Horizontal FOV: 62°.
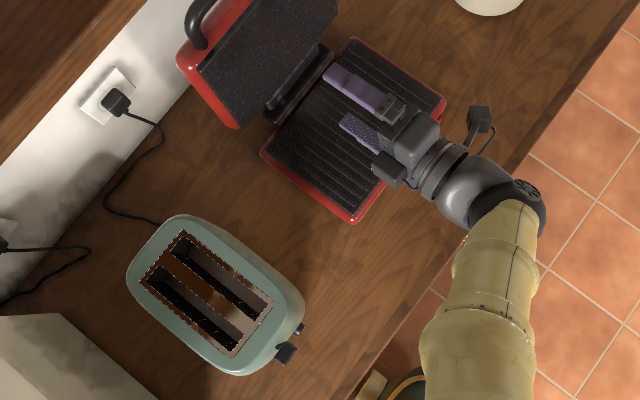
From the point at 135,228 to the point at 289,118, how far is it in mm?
359

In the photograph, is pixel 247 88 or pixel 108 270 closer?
pixel 247 88

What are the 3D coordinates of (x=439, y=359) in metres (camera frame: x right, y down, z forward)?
(0.080, 0.107, 0.359)

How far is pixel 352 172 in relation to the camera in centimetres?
96.6

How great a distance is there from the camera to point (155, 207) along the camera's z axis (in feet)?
3.35

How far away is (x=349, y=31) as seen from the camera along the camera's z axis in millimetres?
1074

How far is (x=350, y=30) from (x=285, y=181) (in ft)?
1.09

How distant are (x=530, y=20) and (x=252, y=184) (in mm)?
640

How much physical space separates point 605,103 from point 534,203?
1663 mm

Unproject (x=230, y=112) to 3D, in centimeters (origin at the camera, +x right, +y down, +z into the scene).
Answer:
(-14.5, -14.2, 86.7)

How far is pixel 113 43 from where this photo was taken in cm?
79.2

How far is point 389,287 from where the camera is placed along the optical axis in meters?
0.98

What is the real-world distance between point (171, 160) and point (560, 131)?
1.46 metres

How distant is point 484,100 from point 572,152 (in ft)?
3.40

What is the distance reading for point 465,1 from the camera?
41.00 inches

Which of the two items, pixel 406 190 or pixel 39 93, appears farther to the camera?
pixel 406 190

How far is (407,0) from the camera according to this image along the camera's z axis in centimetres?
108.2

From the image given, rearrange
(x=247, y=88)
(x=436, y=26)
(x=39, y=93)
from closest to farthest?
(x=39, y=93) < (x=247, y=88) < (x=436, y=26)

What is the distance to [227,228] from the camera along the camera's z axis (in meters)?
1.01

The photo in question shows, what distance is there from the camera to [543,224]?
1.737 ft

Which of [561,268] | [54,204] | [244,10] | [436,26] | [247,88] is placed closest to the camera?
[244,10]

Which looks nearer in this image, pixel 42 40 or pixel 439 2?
pixel 42 40

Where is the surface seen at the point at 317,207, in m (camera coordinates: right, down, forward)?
(-0.005, 0.014, 1.013)
